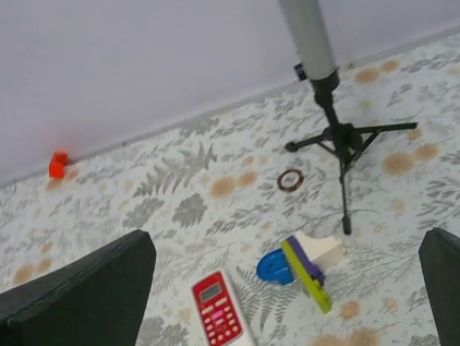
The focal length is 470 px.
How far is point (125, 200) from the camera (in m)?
0.779
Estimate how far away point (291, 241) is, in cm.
56.3
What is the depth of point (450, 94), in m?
0.670
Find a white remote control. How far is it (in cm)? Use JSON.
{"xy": [225, 324], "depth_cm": 54.7}
